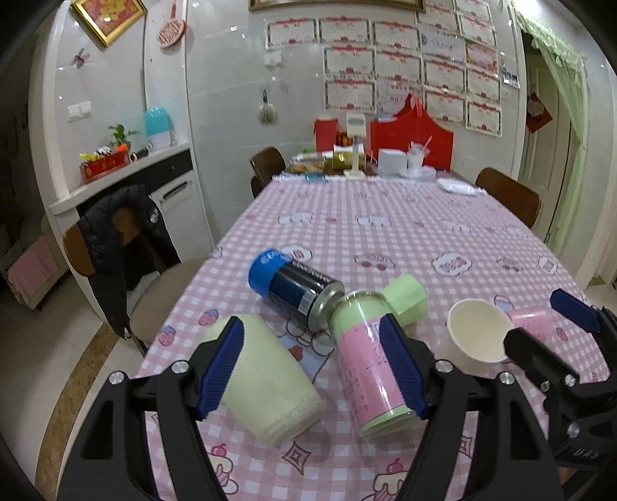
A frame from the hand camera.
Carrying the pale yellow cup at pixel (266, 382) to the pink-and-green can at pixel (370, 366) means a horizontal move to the right in the frame.
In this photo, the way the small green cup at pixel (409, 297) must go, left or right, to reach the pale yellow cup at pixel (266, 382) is left.
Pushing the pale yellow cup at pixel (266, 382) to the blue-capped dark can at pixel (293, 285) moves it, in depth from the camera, farther
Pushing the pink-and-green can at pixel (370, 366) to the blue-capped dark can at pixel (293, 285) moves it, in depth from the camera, farther
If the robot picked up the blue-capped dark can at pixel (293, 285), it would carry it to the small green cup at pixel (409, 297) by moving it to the right in the frame.
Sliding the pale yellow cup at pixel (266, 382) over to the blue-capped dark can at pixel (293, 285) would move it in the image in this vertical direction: up.
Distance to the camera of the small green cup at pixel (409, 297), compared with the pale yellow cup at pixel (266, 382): farther.
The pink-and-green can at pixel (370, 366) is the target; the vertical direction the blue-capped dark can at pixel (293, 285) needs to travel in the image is down.
